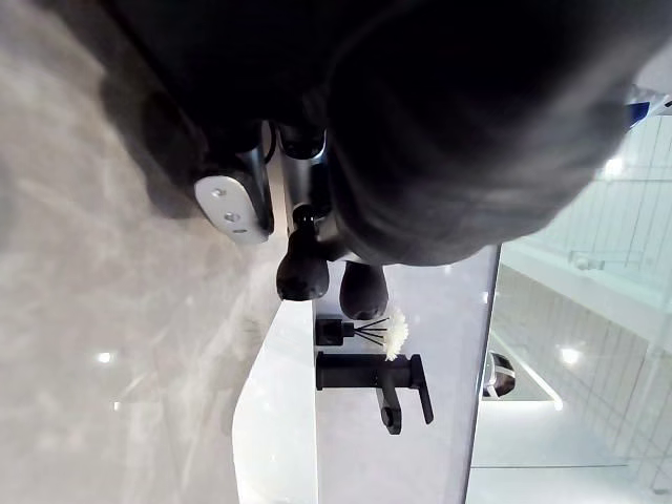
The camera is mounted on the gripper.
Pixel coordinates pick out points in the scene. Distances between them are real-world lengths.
How far is the point at (188,293) away from the point at (286,285)? -> 3 centimetres
what depth is the point at (265,280) at -> 17 centimetres
Compute the depth of the point at (79,343) in camera coordinates. -> 7 centimetres
Estimate the distance that separates the point at (265,280) and the point at (81,330). -> 10 centimetres
